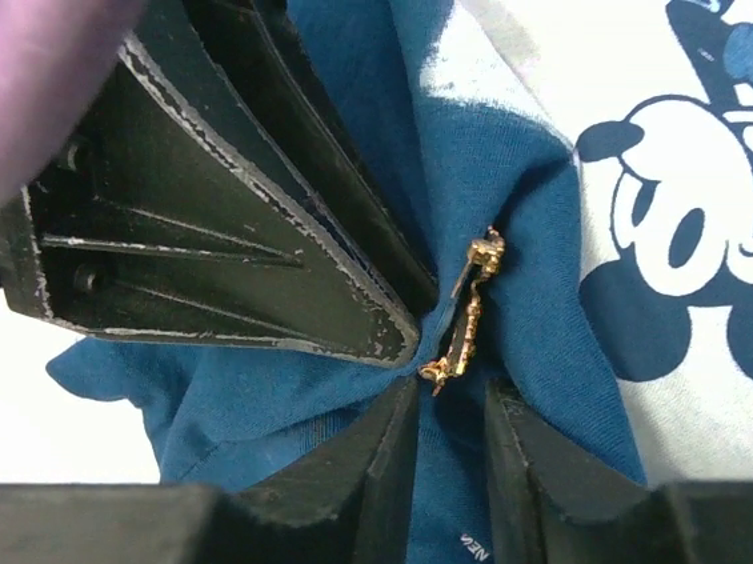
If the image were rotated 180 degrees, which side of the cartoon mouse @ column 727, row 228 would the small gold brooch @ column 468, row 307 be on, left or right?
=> Right.
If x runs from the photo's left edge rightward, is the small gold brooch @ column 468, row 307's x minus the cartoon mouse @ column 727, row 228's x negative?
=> Yes.
